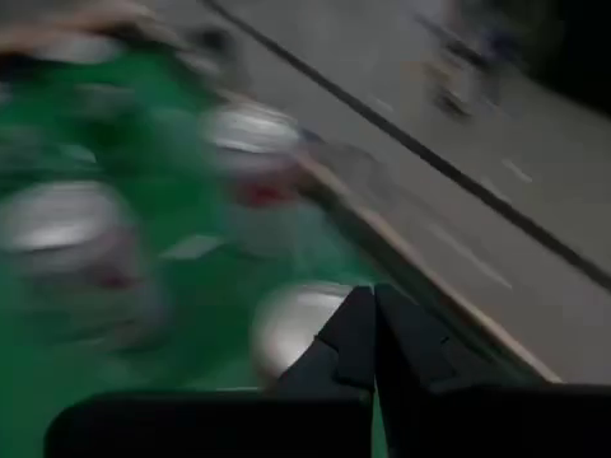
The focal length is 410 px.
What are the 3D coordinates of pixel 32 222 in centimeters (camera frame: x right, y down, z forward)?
(-15.6, -0.4, 24.1)

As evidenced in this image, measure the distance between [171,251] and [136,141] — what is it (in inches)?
6.67

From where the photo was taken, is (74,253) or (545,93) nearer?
(74,253)

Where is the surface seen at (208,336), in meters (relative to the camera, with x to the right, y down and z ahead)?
(-0.076, 0.085, 0.327)

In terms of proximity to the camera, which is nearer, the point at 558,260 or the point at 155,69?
the point at 155,69

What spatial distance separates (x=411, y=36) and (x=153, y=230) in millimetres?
1790

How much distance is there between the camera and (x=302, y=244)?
38.4cm

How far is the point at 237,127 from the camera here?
11.34 inches

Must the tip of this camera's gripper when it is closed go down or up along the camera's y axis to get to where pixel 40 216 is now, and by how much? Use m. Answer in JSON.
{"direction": "up", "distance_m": 0.026}

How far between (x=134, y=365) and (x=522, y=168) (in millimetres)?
1600

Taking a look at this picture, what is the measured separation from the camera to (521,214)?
1.41 meters

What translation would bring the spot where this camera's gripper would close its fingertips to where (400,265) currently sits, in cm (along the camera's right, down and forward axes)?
(6.9, 1.3, 25.1)

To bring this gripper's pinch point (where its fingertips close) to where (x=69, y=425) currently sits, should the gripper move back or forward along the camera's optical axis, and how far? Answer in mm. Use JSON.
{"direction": "back", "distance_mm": 73}

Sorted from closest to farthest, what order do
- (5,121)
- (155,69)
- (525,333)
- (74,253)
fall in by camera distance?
(74,253), (5,121), (155,69), (525,333)

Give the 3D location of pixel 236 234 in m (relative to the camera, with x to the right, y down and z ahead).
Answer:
(-0.058, 0.005, 0.352)

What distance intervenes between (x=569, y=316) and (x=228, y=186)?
1245mm

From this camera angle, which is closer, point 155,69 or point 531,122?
point 155,69

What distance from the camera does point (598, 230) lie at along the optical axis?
53.69 inches

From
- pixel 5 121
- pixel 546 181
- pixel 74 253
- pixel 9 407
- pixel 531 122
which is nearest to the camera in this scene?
pixel 74 253

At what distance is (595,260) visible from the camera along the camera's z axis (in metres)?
1.29

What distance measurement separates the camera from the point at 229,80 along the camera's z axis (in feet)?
1.81

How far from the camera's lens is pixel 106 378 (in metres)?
0.31

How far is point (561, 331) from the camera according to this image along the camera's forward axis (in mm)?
1140

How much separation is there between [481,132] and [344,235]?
1.53m

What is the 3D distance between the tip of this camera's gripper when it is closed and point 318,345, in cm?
4.0

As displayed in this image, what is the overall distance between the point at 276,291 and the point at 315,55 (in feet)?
5.64

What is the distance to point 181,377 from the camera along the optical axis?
0.31 metres
